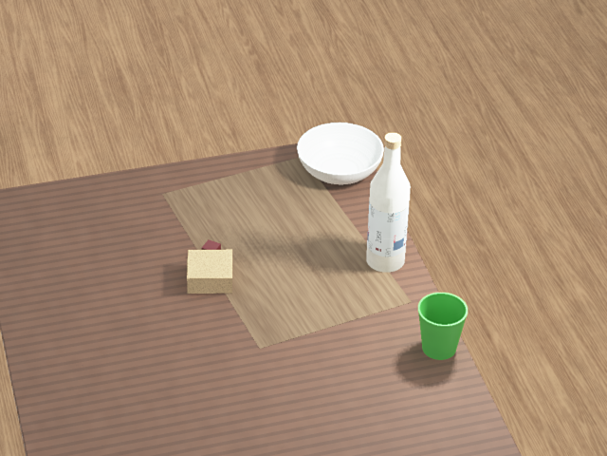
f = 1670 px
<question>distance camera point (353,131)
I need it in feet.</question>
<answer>11.7</answer>
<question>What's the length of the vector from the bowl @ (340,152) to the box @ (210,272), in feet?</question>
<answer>1.6</answer>
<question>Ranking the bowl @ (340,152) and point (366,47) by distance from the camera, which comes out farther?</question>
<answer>point (366,47)</answer>
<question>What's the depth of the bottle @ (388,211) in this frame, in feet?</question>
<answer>10.5</answer>
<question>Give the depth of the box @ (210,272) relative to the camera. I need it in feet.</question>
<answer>10.6</answer>
